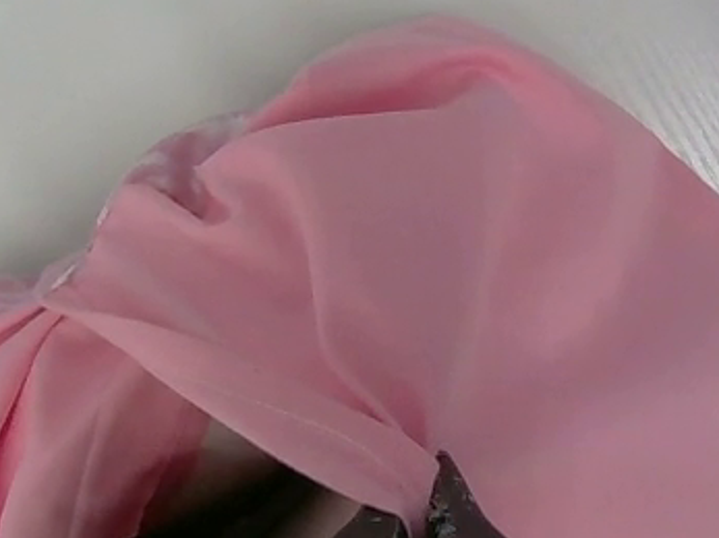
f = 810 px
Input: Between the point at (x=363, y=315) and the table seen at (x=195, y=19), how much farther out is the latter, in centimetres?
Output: 12.4 cm
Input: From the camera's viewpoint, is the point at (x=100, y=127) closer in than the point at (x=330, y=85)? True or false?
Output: false
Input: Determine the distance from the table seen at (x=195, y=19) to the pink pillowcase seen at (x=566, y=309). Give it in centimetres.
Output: 19.3 cm
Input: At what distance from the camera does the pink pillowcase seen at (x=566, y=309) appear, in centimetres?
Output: 21.3 cm
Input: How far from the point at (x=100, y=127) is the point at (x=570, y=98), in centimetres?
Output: 19.8 cm
